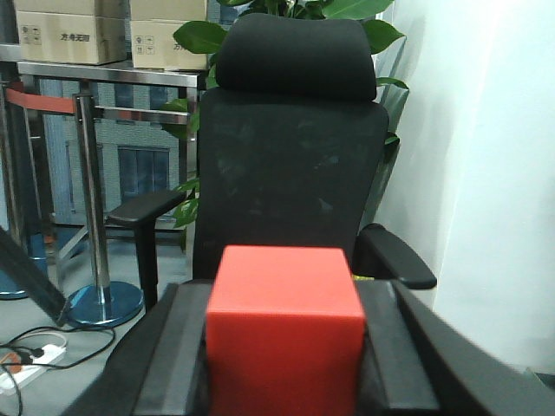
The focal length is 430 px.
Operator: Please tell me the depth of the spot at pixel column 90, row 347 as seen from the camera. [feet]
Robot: 5.0 feet.
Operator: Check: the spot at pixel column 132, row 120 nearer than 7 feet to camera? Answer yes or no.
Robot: Yes.
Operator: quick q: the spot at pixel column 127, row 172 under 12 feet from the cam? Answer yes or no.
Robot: Yes.
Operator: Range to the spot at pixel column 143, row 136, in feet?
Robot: 7.2 feet.
